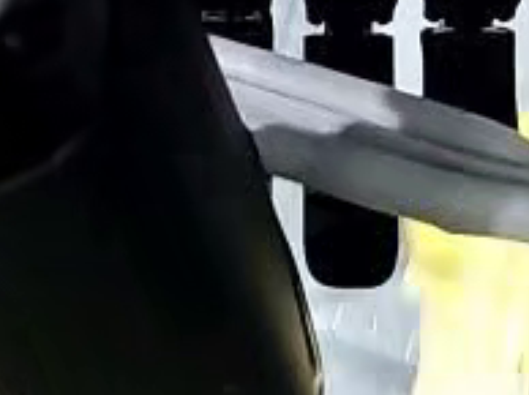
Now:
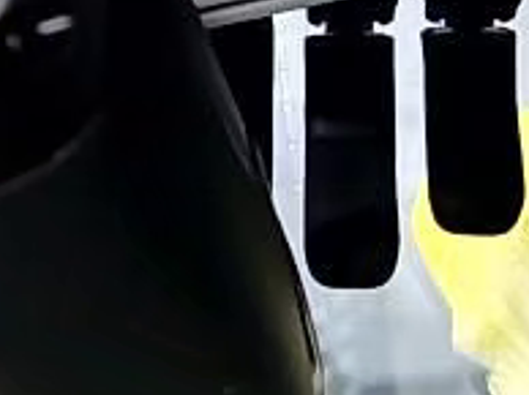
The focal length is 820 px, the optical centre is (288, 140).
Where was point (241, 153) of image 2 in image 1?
on the gripper
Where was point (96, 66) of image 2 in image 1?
on the gripper
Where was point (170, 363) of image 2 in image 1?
on the gripper
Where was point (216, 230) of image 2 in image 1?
on the gripper
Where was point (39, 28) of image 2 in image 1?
on the gripper
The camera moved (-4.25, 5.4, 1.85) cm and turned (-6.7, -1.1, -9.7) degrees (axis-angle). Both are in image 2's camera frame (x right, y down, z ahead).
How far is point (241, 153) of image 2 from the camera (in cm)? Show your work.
Same point in image 1: it moves with the camera, so can't triangulate
Depth ≈ 8.1 cm
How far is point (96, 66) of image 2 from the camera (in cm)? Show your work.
Same point in image 1: it moves with the camera, so can't triangulate
Depth ≈ 6.1 cm
